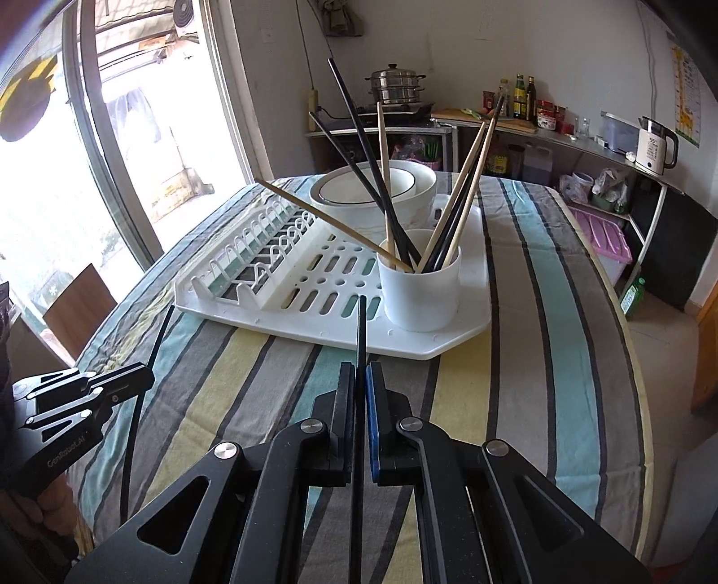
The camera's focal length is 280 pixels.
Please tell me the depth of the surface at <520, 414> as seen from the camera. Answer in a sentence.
The image puts the surface at <520, 414> at a depth of 17.0 centimetres.
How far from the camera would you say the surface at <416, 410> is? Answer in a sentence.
Looking through the camera, the surface at <416, 410> is about 19.1 centimetres away.
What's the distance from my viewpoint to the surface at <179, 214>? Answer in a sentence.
In this image, the depth of the surface at <179, 214> is roughly 276.2 centimetres.
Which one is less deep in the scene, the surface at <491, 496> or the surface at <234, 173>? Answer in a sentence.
Between the surface at <234, 173> and the surface at <491, 496>, the nearer to the camera turns out to be the surface at <491, 496>.
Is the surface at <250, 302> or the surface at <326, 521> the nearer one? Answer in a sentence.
In the comparison between the surface at <250, 302> and the surface at <326, 521>, the closer to the camera is the surface at <326, 521>.
